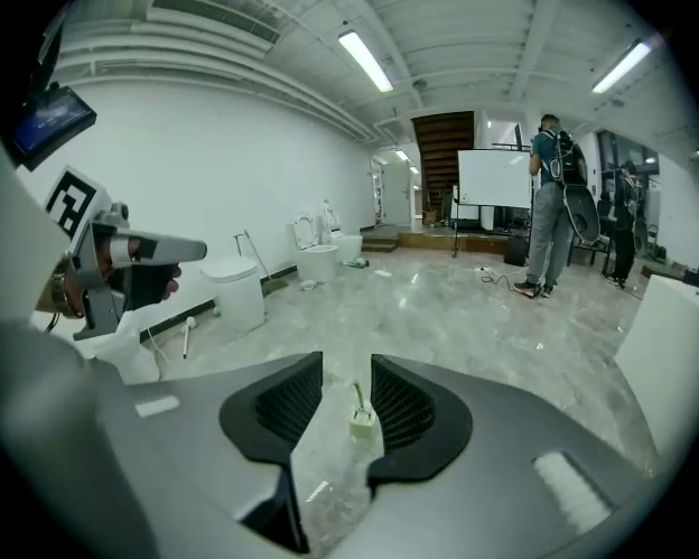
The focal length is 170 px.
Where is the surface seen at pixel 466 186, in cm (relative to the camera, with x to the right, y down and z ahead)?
(175.4, -137.2, 202.3)

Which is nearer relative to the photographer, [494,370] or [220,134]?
[494,370]

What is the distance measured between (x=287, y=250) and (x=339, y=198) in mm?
1571

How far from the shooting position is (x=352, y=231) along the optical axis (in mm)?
3582

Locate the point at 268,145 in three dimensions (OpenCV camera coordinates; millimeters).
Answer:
(-1034, -1699, 1663)

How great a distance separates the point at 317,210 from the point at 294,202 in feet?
1.629

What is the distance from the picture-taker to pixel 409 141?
3412 millimetres

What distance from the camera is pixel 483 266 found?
1.904m

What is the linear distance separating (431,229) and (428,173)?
1.724 meters

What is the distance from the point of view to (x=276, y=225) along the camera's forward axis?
204.2cm

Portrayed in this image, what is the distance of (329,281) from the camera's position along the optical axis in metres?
1.926

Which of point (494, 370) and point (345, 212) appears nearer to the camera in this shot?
point (494, 370)

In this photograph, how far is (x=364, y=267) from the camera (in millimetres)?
2290

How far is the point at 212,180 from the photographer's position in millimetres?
1263

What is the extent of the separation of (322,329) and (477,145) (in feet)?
14.631

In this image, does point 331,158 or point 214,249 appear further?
point 331,158

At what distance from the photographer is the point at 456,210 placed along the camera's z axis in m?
3.171

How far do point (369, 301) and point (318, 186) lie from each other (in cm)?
217.5

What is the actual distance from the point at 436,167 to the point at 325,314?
4533mm

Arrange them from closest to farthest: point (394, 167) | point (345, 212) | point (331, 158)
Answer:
point (331, 158) < point (345, 212) < point (394, 167)

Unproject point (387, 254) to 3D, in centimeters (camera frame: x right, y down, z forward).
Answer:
(64.0, -41.8, 281.6)

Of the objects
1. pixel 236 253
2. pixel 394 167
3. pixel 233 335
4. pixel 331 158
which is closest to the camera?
pixel 233 335

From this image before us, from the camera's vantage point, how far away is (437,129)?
8.205ft
